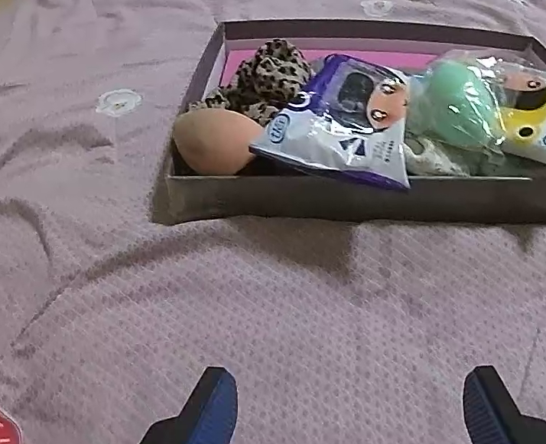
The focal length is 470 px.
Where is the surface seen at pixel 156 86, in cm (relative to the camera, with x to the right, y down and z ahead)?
(-9.8, -11.1, 36.9)

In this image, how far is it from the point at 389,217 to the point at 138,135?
0.190 meters

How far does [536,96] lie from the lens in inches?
9.56

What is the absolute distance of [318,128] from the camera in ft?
0.732

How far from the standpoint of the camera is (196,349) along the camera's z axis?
0.696 feet

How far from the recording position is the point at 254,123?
243 millimetres

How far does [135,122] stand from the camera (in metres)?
0.338

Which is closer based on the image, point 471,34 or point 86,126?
point 86,126

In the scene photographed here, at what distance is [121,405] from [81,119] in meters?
0.228

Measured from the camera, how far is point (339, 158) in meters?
0.217

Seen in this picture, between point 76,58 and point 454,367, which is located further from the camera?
point 76,58

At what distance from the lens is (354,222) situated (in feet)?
0.831

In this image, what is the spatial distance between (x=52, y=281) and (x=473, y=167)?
0.782 feet

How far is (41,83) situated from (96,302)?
25.3 centimetres

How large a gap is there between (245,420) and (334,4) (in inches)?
17.30

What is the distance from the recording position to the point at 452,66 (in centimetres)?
24.1

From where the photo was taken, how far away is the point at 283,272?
0.792ft

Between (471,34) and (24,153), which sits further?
(471,34)

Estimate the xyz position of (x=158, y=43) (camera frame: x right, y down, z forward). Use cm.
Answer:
(-11.4, -17.0, 42.1)

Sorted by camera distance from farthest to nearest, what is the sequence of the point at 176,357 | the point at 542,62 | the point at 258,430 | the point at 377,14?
the point at 377,14
the point at 542,62
the point at 176,357
the point at 258,430

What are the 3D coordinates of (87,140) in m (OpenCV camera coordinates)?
(-0.140, -0.061, 0.329)

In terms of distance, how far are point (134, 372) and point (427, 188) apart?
172 mm

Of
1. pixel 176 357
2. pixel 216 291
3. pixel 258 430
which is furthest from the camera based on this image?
pixel 216 291
